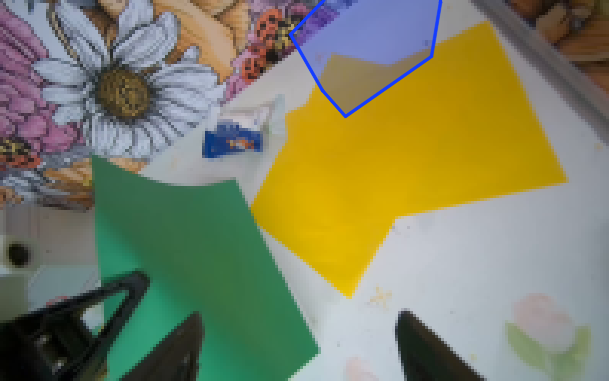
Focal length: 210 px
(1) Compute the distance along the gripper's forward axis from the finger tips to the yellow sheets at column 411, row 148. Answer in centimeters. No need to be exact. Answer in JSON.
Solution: {"value_cm": 22}
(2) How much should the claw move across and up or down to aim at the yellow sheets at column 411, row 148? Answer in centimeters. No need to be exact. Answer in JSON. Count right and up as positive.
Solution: {"right_cm": 15, "up_cm": 2}
